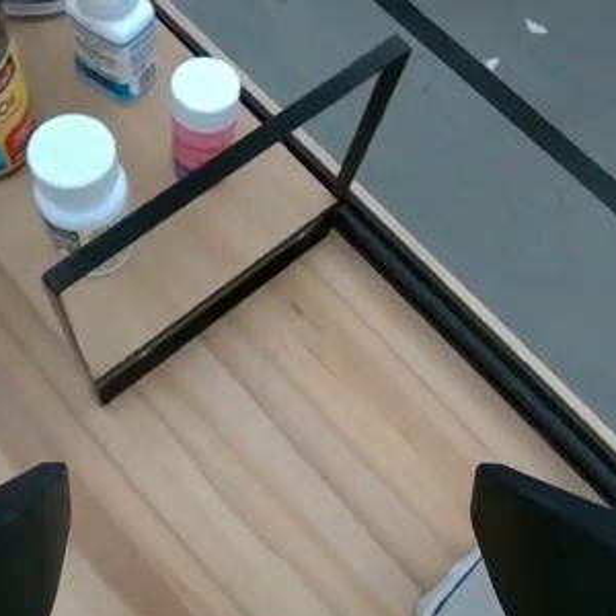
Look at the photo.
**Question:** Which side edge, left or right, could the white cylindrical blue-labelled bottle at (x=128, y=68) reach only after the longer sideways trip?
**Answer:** right

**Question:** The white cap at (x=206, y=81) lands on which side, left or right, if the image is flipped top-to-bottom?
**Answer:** left

